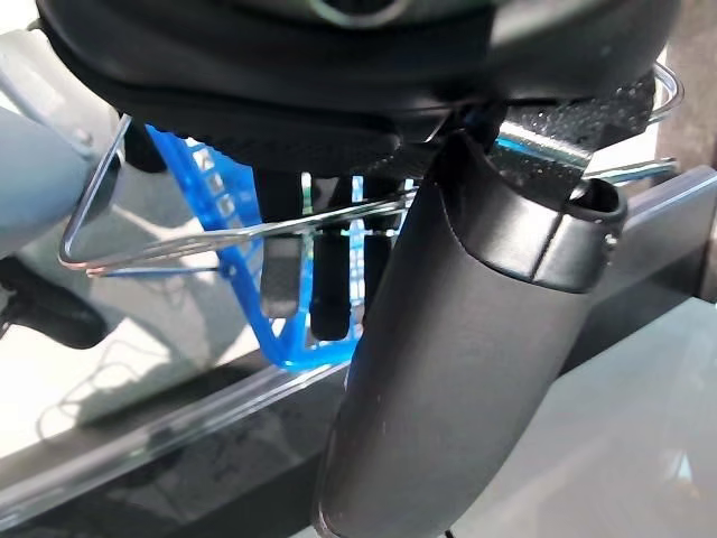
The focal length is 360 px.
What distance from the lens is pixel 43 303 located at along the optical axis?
1.496ft

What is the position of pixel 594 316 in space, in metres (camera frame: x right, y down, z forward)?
(0.414, 0.102, 0.666)

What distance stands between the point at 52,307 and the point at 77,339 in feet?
0.18

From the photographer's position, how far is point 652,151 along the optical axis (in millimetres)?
793

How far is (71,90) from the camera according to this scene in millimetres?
427

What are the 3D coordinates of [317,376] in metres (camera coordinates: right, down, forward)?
(-0.076, 0.168, 0.529)

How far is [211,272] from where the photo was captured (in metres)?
0.54

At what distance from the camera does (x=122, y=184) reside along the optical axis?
47.2cm

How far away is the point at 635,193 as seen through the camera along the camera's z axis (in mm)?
688

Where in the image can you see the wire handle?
[235,235]

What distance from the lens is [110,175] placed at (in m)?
0.46

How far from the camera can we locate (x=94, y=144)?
1.474ft
